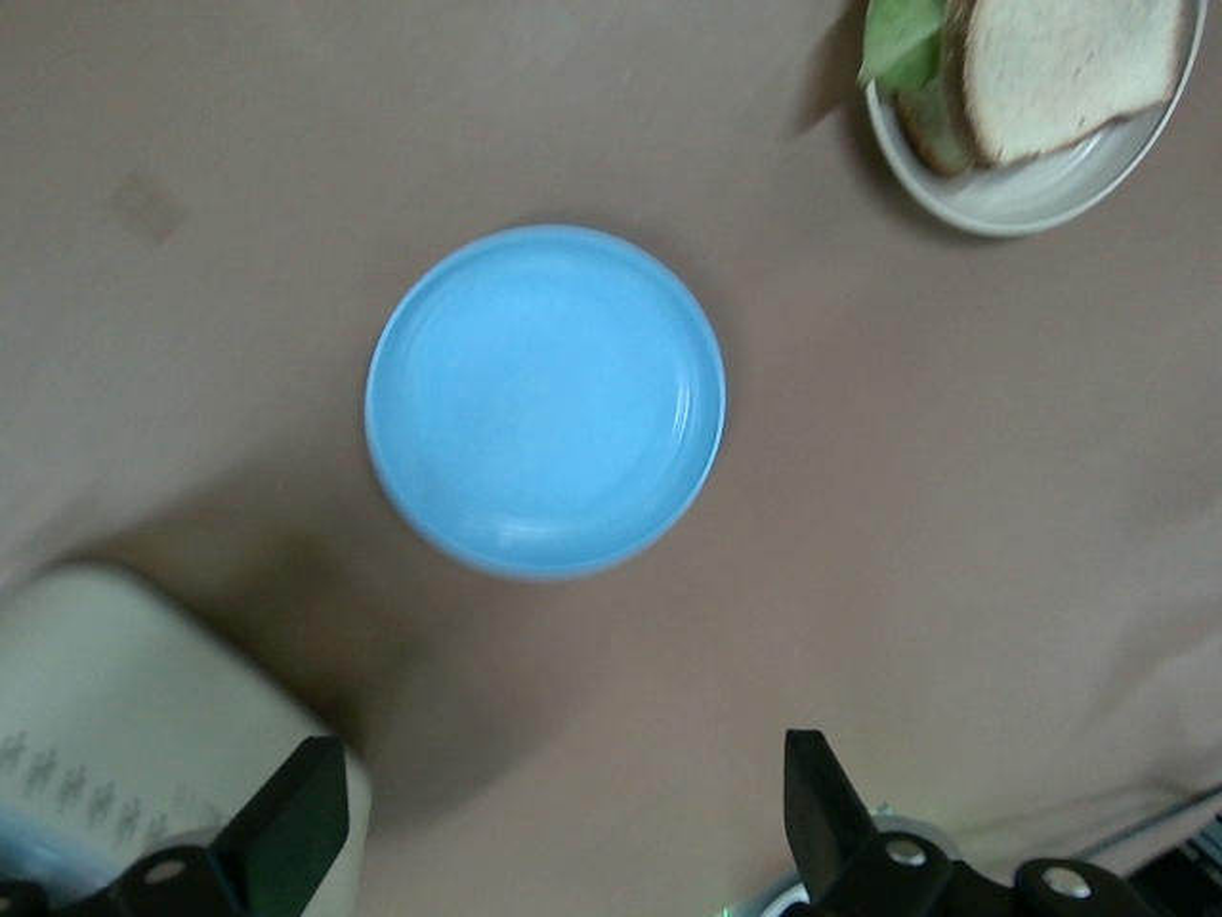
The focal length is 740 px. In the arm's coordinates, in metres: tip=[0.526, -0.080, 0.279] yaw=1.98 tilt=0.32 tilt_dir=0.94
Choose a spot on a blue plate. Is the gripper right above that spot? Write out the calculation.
Blue plate: at (545, 396)
Where the gripper would land: (516, 406)
Error right in the image ≈ 0.016 m
Error up in the image ≈ 0.005 m
Image right, in the arm's axes = (cos(yaw), sin(yaw)) = (cos(1.98), sin(1.98)) = (-0.398, 0.917)
Image up, in the arm's axes = (-sin(yaw), cos(yaw)) = (-0.917, -0.398)
Move = error right × image right + error up × image up = 0.016 × (-0.398, 0.917) + 0.005 × (-0.917, -0.398) = (-0.011, 0.013) m
New position = tip + move = (0.526, -0.080) + (-0.011, 0.013) = (0.515, -0.067) m
Length of the move = √((-0.011)² + 0.013²) = 0.017 m
Lined up (within 0.02 m)? 0.017 < 0.02, so yes
